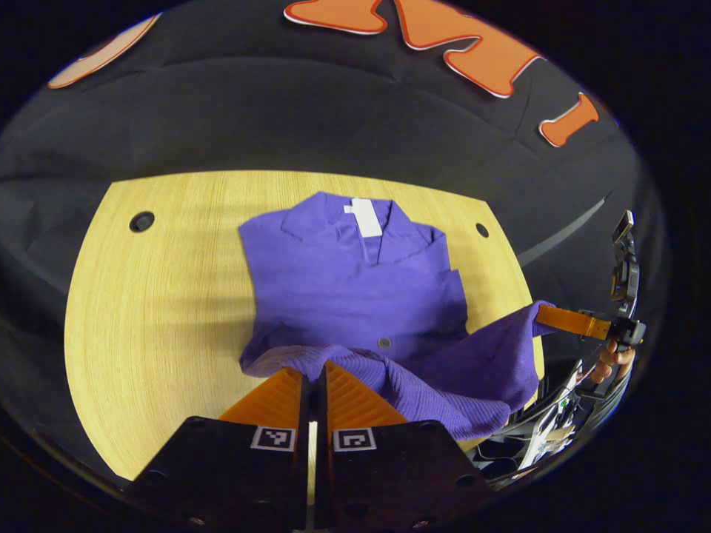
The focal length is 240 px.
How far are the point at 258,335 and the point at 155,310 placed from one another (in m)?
0.175

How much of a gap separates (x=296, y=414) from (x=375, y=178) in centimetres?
59.9

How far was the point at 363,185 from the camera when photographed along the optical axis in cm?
56.1

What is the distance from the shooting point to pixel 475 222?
2.240 feet

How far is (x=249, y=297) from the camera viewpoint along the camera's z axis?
33.7 centimetres

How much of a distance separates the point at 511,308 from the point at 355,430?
673 millimetres

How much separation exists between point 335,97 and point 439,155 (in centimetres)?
30.0

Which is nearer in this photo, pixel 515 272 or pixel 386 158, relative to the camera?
pixel 386 158

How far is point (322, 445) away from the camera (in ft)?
0.203

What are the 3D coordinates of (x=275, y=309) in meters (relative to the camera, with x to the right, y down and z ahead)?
(-0.120, 0.075, 0.339)

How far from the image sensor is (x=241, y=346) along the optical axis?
0.974 ft

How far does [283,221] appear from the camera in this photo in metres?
0.428

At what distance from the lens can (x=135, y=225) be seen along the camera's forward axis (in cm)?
30.8

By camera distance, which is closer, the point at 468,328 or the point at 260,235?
the point at 260,235

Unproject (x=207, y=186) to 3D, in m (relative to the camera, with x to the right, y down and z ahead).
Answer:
(-0.312, -0.203, 0.412)

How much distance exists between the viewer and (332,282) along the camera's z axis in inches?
15.71

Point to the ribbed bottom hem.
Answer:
(312, 360)

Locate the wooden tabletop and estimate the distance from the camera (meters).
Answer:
(164, 311), 0.270 meters

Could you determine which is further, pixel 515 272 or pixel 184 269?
pixel 515 272
